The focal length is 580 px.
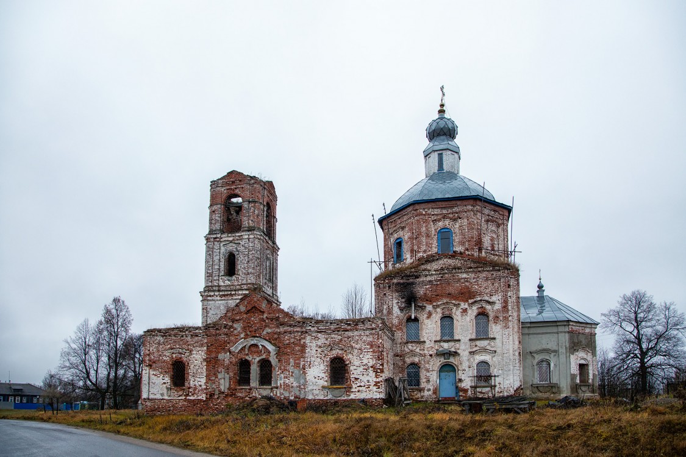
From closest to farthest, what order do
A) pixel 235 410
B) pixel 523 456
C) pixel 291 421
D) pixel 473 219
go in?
1. pixel 523 456
2. pixel 291 421
3. pixel 235 410
4. pixel 473 219

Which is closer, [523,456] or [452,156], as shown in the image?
[523,456]

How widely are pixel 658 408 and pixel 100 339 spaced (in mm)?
39968

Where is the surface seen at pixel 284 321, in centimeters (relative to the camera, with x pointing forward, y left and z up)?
(2339, 237, -376)

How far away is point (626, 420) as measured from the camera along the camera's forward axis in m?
13.3

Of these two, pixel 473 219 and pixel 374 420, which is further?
pixel 473 219

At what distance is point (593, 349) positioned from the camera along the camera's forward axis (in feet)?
83.9

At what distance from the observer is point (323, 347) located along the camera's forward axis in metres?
22.9

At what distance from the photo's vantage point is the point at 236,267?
32188 mm

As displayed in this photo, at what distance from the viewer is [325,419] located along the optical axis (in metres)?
17.7

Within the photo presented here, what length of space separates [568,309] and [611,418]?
44.4 ft

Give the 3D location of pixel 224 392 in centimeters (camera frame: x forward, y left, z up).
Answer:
(2336, 478, -662)

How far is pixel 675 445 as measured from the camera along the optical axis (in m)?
11.4

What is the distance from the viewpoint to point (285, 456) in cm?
1309

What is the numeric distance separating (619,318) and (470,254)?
12.5 metres

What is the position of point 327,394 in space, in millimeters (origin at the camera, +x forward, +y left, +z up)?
(22297, 588, -6409)

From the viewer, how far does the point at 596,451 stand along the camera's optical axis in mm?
11930

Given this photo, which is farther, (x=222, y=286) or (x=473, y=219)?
(x=222, y=286)

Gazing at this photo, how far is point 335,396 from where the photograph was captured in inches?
875

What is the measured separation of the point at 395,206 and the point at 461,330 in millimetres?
7224

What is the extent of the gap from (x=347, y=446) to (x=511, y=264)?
43.3 ft

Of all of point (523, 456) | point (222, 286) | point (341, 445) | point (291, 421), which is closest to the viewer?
point (523, 456)

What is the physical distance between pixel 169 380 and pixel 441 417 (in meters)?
12.7
